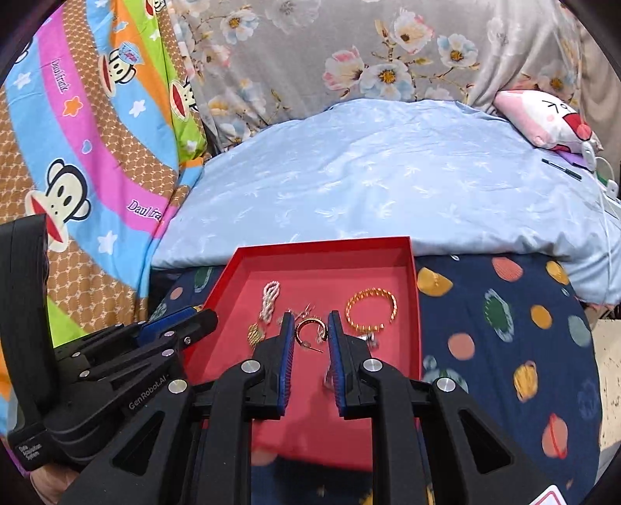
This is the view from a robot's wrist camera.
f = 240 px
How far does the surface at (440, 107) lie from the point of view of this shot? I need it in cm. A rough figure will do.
It's 69 centimetres away.
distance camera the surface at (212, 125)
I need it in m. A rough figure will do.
0.87 metres from the camera.
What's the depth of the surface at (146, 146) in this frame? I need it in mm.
Its depth is about 539 millimetres.
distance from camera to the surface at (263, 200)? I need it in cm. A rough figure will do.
That's 46 centimetres.
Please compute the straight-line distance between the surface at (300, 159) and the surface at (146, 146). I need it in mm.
481 millimetres or so.
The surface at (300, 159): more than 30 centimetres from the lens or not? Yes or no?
yes
